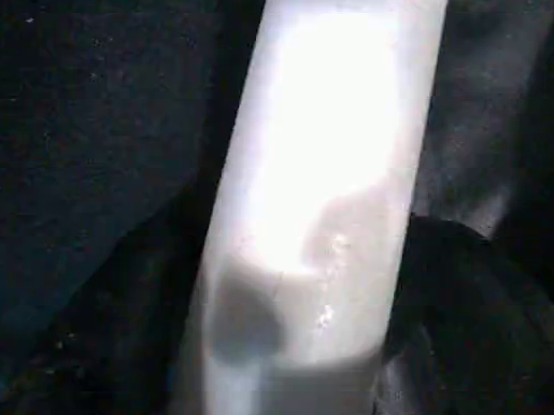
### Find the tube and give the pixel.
x=330, y=159

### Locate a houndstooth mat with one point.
Houndstooth mat not found.

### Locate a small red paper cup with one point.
Can't see any small red paper cup.

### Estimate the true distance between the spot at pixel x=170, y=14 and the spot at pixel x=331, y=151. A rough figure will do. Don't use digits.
Sixty-nine millimetres.

